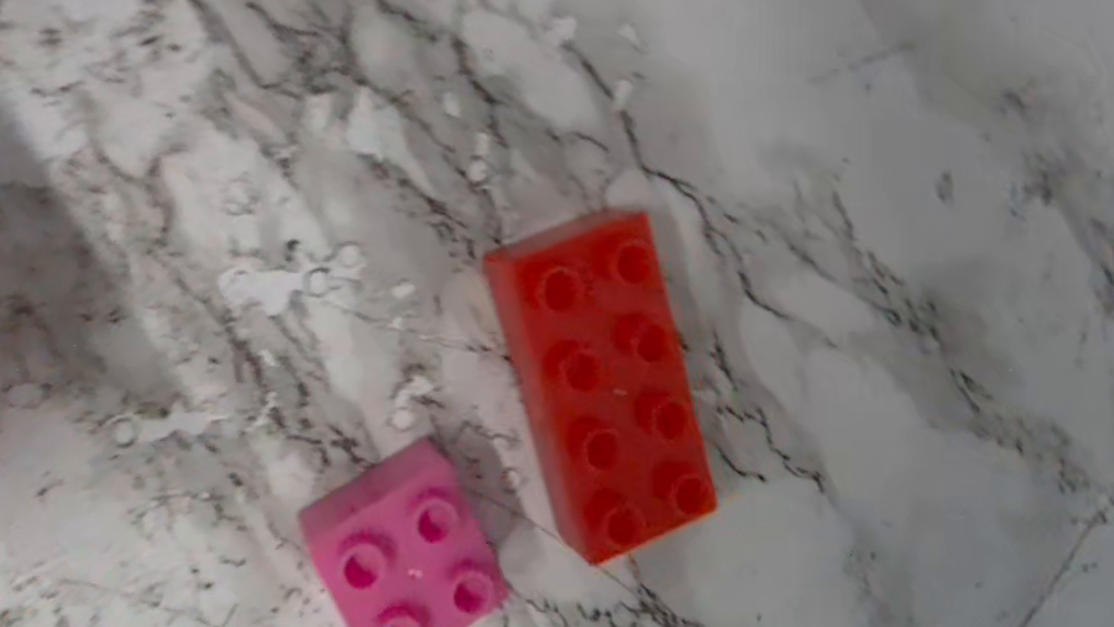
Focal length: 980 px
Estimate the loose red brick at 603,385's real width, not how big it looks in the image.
3.5cm
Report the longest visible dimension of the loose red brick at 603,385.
6.6cm
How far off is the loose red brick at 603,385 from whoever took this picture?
20.0cm
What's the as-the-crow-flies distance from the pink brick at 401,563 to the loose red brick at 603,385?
5.3cm
